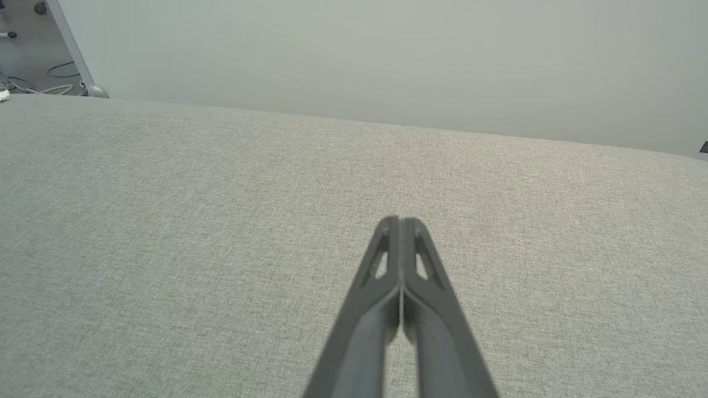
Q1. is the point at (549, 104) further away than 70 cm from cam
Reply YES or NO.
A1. NO

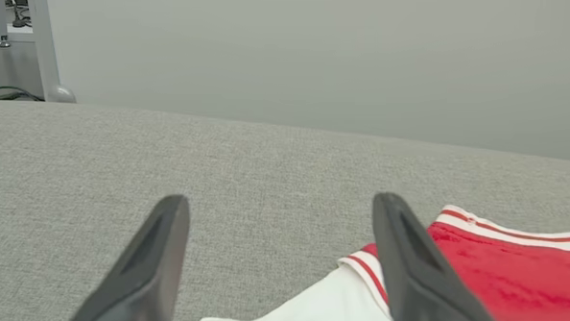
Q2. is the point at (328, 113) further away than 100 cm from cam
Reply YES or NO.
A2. NO

